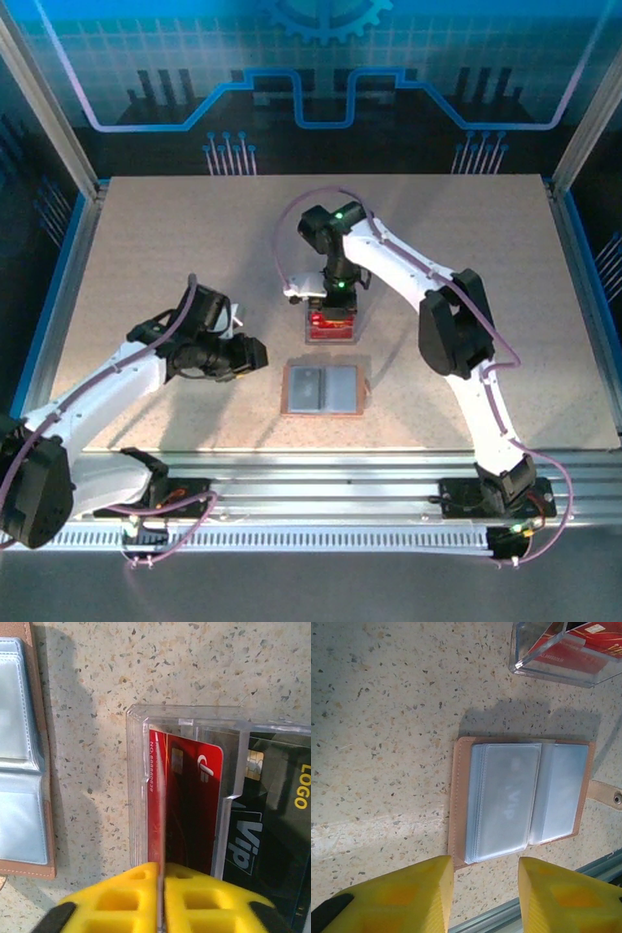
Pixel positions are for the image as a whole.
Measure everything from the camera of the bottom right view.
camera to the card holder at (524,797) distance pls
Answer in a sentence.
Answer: Along the camera's viewing axis, the card holder at (524,797) is 8.3 inches out.
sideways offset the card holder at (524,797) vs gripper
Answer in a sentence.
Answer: Relative to the jaws, the side-to-side position of the card holder at (524,797) is 1.3 inches to the right.
